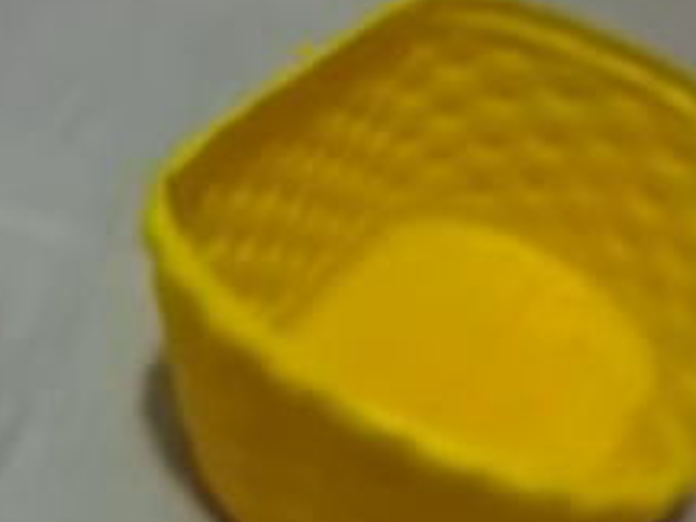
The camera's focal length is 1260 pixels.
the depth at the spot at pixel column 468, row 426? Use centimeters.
Close to 45.0 centimeters.
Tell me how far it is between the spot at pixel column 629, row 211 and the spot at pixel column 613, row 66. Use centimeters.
6.0 centimeters or so.
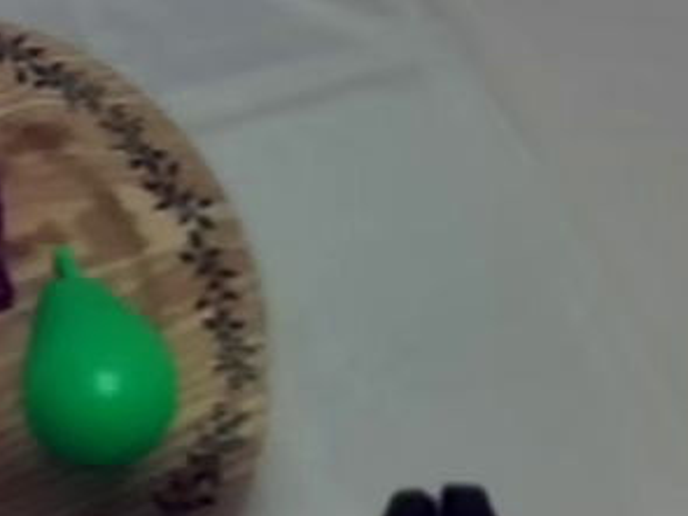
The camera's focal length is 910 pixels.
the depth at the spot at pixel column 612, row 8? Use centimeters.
Close to 46.7 centimeters.
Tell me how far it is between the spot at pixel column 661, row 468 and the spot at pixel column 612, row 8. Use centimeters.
26.0 centimeters or so.
